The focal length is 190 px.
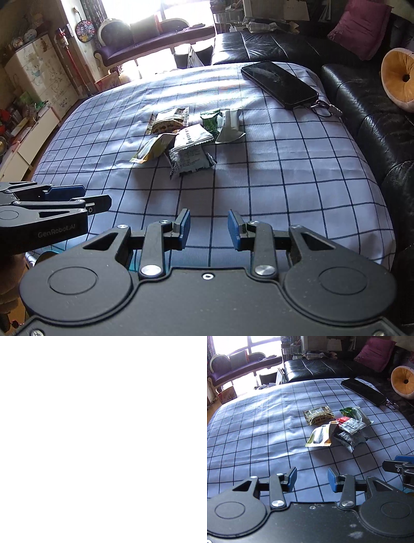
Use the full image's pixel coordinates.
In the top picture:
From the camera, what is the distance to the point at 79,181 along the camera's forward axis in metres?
0.276

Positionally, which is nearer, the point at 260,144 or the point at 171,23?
the point at 260,144

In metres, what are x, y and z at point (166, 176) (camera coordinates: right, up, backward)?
(-0.055, -0.010, -0.247)

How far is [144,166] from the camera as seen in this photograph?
265 millimetres

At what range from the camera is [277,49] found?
1064 mm

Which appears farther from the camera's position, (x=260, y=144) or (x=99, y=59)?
(x=99, y=59)

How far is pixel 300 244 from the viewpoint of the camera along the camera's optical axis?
68mm

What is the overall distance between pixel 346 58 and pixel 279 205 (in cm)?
138.2

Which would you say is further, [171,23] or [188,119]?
[171,23]

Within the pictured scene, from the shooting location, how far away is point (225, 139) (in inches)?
9.71

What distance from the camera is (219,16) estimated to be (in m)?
1.774

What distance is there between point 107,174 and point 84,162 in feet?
0.260

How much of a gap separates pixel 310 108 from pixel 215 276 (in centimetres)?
30.4

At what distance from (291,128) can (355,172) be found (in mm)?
111

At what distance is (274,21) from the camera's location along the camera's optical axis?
135.0 cm

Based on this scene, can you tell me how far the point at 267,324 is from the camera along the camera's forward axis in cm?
3.4

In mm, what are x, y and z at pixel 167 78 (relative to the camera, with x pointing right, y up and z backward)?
(-96, 213, -414)
